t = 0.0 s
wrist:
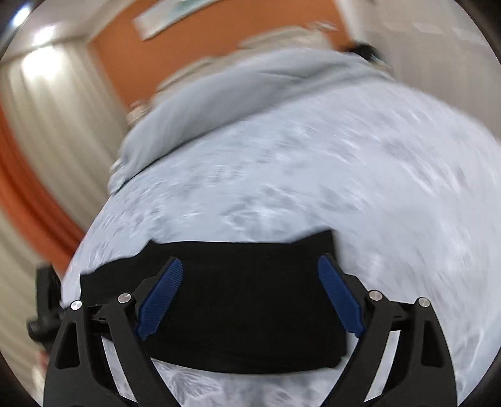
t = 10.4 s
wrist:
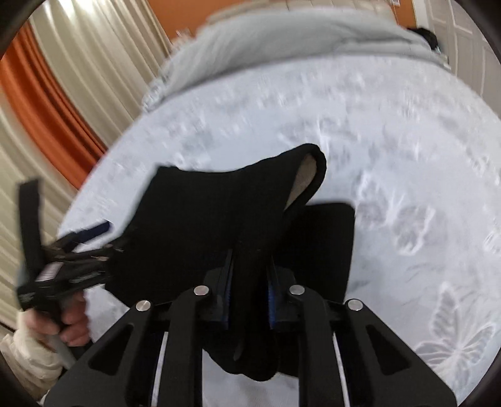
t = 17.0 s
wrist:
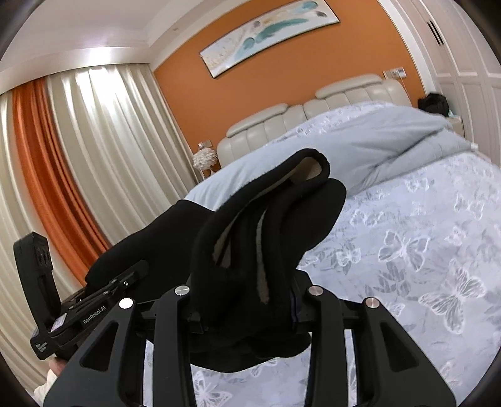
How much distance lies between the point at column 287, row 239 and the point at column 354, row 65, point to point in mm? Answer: About 1899 millimeters.
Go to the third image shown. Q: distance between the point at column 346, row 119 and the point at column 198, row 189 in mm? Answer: Approximately 974 millimeters.
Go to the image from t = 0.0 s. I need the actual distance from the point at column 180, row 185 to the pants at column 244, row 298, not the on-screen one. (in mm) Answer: Straight line: 458 millimeters.
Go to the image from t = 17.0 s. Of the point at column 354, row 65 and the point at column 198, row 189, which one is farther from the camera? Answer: The farther one is the point at column 354, row 65.
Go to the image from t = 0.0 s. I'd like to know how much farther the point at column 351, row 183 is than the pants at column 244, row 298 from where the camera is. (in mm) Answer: My estimate is 74 millimeters.
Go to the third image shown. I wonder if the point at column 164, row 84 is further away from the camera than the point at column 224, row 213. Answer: Yes
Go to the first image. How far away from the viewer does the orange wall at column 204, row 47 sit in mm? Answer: About 1415 millimeters from the camera.
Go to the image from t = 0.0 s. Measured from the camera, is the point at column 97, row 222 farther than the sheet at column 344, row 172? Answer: Yes
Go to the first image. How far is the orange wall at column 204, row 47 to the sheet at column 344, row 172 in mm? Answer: Just about 1950 millimeters.
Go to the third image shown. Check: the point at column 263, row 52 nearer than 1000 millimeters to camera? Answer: No
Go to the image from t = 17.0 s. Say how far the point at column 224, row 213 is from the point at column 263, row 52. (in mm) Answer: Roughly 1997 millimeters in a straight line.
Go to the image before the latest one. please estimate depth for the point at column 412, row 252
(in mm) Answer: It's about 151 millimeters away.
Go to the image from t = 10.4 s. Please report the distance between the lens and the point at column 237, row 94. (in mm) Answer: Around 561 millimeters.
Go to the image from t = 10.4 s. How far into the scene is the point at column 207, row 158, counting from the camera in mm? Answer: Roughly 375 millimeters from the viewpoint.
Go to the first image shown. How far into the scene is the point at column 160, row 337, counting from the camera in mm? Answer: Roughly 224 millimeters from the viewpoint.
